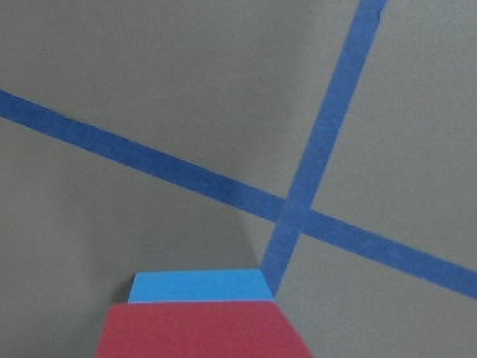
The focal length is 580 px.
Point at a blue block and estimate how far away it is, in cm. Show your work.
Location: (241, 284)
Opposite edges: (131, 287), (266, 284)
Apparent size = √((266 − 131)² + (287 − 284)²) = 135 px
Actual size ≈ 4.9 cm
Depth = focal length × actual size ÷ apparent size = 580 × 4.9 ÷ 135 = 21.1 cm
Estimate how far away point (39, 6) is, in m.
0.225
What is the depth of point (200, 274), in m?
0.222
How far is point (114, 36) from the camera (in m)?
0.224
